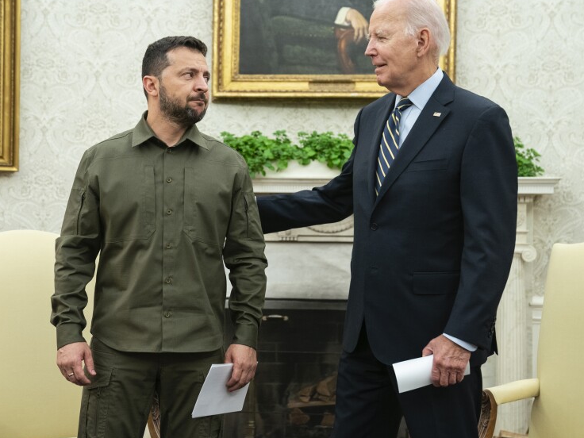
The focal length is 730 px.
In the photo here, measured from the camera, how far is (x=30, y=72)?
3875 millimetres

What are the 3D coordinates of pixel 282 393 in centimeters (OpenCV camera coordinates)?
(-5, 94, 393)

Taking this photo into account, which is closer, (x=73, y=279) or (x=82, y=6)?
(x=73, y=279)

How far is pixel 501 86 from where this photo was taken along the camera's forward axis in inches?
156

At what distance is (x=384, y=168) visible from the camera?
2.01 m

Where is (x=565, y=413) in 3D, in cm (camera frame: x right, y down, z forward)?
(92, 65, 245)

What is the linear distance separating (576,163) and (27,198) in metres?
2.94

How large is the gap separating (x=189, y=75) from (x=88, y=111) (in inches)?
82.8

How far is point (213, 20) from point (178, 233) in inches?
90.4

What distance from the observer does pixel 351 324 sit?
2037mm

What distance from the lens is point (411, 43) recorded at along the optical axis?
2.01 metres

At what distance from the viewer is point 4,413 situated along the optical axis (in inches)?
94.5

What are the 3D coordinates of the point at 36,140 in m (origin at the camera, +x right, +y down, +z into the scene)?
(-1.37, -0.42, 3.87)

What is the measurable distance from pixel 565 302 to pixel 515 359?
131 cm

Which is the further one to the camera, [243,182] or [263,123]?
[263,123]

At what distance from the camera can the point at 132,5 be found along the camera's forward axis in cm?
395

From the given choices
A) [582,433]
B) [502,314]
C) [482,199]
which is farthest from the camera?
[502,314]

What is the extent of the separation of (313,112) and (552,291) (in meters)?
1.82

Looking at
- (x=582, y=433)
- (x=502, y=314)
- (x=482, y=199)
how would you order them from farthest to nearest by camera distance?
(x=502, y=314) > (x=582, y=433) > (x=482, y=199)

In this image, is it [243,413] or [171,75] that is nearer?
[171,75]

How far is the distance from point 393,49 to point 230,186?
1.92 feet

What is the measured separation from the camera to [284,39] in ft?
13.0

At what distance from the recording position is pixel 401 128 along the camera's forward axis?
205 centimetres
